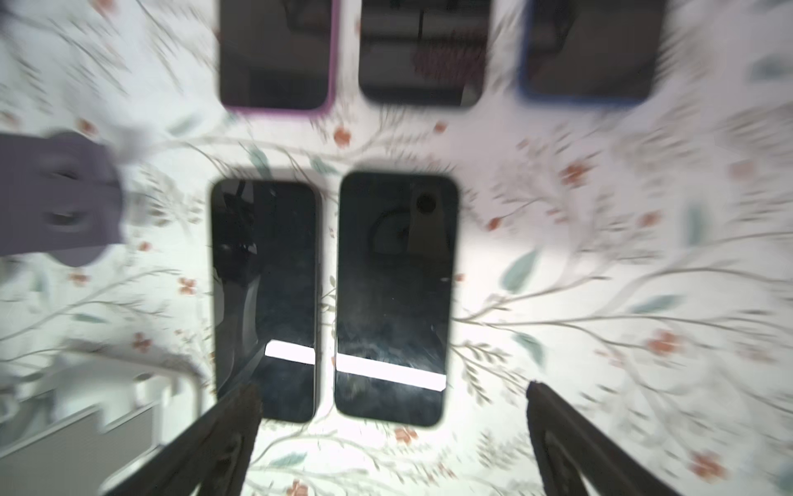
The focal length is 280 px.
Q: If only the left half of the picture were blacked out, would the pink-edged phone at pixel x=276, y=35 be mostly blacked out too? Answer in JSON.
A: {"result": "yes"}
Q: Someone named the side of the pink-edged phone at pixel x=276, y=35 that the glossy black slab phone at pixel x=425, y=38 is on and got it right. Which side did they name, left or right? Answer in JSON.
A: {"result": "right"}
